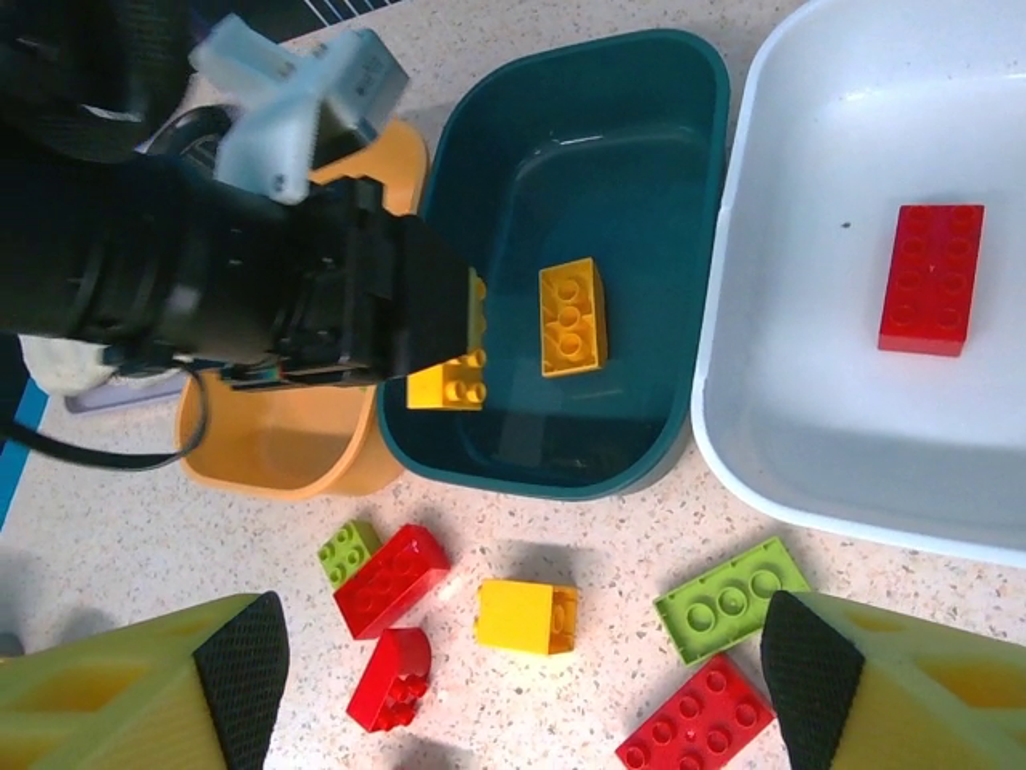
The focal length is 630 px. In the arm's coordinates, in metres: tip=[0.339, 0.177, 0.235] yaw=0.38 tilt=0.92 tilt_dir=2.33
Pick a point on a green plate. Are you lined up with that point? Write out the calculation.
Green plate: at (728, 599)
Where the gripper would land if lowered vertically: (741, 631)
Error right in the image ~ -0.003 m
Error up in the image ~ 0.013 m
Image right, in the arm's axes = (cos(yaw), sin(yaw)) = (cos(0.38), sin(0.38)) = (0.929, 0.371)
Image up, in the arm's axes = (-sin(yaw), cos(yaw)) = (-0.371, 0.929)
Move = error right * image right + error up * image up = -0.003 * (0.929, 0.371) + 0.013 * (-0.371, 0.929) = (-0.008, 0.011) m
Goal = tip + move = (0.339, 0.177) + (-0.008, 0.011) = (0.331, 0.188) m
Distance to move = sqrt((-0.008)**2 + 0.011**2) = 0.014 m
Lined up (within 0.02 m)? 0.014 < 0.02, so yes
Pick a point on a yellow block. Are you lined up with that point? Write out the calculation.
Yellow block: at (526, 618)
Where the gripper would land if lowered vertically: (741, 631)
Error right in the image ~ -0.093 m
Error up in the image ~ 0.007 m
Image right, in the arm's axes = (cos(yaw), sin(yaw)) = (cos(0.38), sin(0.38)) = (0.929, 0.371)
Image up, in the arm's axes = (-sin(yaw), cos(yaw)) = (-0.371, 0.929)
Move = error right * image right + error up * image up = -0.093 * (0.929, 0.371) + 0.007 * (-0.371, 0.929) = (-0.089, -0.028) m
Goal = tip + move = (0.339, 0.177) + (-0.089, -0.028) = (0.250, 0.149) m
Distance to move = sqrt((-0.089)**2 + (-0.028)**2) = 0.093 m
Lined up (within 0.02 m)? 0.093 >= 0.02, so no
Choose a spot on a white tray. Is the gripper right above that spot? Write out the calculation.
White tray: at (803, 369)
Where the gripper would land if lowered vertically: (741, 631)
Error right in the image ~ 0.044 m
Error up in the image ~ 0.117 m
Image right, in the arm's axes = (cos(yaw), sin(yaw)) = (cos(0.38), sin(0.38)) = (0.929, 0.371)
Image up, in the arm's axes = (-sin(yaw), cos(yaw)) = (-0.371, 0.929)
Move = error right * image right + error up * image up = 0.044 * (0.929, 0.371) + 0.117 * (-0.371, 0.929) = (-0.003, 0.125) m
Goal = tip + move = (0.339, 0.177) + (-0.003, 0.125) = (0.336, 0.302) m
Distance to move = sqrt((-0.003)**2 + 0.125**2) = 0.125 m
Lined up (within 0.02 m)? 0.125 >= 0.02, so no
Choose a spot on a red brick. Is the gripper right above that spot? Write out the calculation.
Red brick: at (388, 578)
Where the gripper would land if lowered vertically: (741, 631)
Error right in the image ~ -0.184 m
Error up in the image ~ 0.030 m
Image right, in the arm's axes = (cos(yaw), sin(yaw)) = (cos(0.38), sin(0.38)) = (0.929, 0.371)
Image up, in the arm's axes = (-sin(yaw), cos(yaw)) = (-0.371, 0.929)
Move = error right * image right + error up * image up = -0.184 * (0.929, 0.371) + 0.030 * (-0.371, 0.929) = (-0.182, -0.040) m
Goal = tip + move = (0.339, 0.177) + (-0.182, -0.040) = (0.157, 0.137) m
Distance to move = sqrt((-0.182)**2 + (-0.040)**2) = 0.186 m
Lined up (within 0.02 m)? 0.186 >= 0.02, so no
